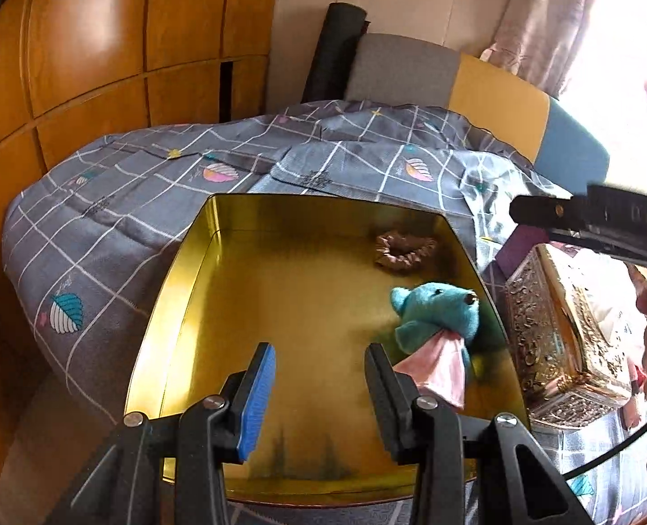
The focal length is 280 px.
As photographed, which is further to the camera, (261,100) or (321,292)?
(261,100)

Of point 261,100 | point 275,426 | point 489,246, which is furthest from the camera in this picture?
point 261,100

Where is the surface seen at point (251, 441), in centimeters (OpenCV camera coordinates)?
(-2.1, 5.3, 6.8)

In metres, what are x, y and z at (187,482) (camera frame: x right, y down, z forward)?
(-0.030, 0.048, 0.041)

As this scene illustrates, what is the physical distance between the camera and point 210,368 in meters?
0.197

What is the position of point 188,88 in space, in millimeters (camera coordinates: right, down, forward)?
(-477, -634, 765)

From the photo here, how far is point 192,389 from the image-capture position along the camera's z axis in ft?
0.594

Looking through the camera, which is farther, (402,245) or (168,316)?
(402,245)

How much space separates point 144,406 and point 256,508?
0.342 ft

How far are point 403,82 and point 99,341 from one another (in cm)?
108.2

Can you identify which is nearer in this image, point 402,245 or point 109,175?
point 402,245

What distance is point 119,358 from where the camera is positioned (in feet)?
0.607

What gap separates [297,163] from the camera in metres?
0.438

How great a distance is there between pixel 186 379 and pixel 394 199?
368 mm

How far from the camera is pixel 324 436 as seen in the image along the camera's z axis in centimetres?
17.3

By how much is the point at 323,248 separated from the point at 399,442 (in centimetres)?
26.1

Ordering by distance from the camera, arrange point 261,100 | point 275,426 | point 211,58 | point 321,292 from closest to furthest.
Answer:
point 275,426
point 321,292
point 211,58
point 261,100

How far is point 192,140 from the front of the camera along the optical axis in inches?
20.20

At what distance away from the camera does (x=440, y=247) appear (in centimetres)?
30.2

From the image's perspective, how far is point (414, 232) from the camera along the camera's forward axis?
0.322 meters

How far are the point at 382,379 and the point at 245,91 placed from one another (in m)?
1.305

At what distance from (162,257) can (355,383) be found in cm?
24.2

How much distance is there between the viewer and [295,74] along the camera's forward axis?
1146 mm
